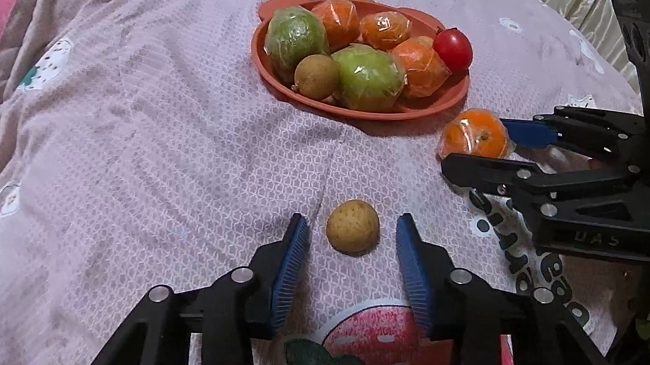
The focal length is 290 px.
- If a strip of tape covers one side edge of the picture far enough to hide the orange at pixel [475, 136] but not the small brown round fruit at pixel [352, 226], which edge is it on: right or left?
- Right.
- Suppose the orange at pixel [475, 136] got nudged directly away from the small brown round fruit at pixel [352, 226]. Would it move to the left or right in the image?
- Right.
